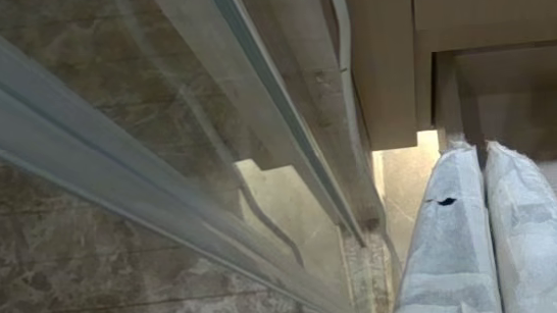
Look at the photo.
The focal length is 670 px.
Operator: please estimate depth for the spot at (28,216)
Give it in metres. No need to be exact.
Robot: around 1.05 metres
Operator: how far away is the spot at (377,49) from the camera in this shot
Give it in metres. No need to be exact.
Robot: around 0.54 metres
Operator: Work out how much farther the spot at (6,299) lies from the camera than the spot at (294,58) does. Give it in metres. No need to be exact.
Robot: around 0.59 metres
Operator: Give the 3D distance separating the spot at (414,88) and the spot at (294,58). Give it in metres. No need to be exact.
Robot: around 0.23 metres
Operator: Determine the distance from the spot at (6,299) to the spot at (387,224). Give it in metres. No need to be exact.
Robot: around 0.54 metres
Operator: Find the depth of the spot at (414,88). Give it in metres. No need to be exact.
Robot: around 0.62 metres
